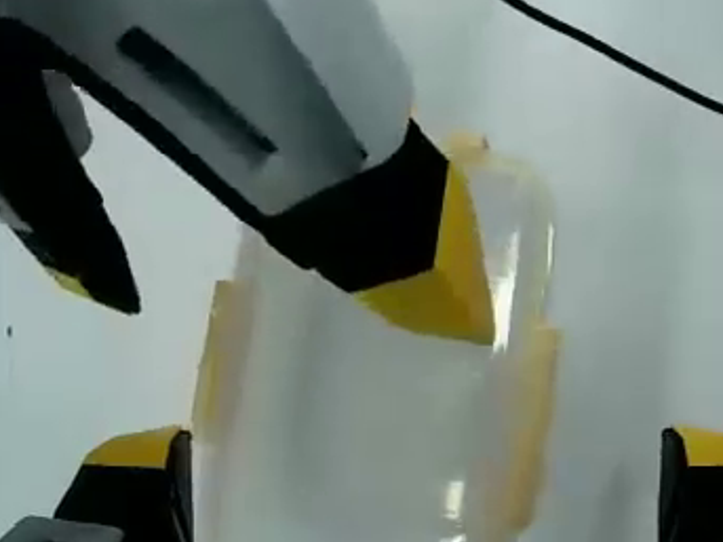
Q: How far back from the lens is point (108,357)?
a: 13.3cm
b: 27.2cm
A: b
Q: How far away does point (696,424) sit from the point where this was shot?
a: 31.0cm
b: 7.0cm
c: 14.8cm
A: c
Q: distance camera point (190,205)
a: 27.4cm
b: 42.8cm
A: a
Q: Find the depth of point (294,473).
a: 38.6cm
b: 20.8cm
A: b
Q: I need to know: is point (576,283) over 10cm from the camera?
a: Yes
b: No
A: a
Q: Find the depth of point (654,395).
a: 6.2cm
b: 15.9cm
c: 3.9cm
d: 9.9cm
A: b
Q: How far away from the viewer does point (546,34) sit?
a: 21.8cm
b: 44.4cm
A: a
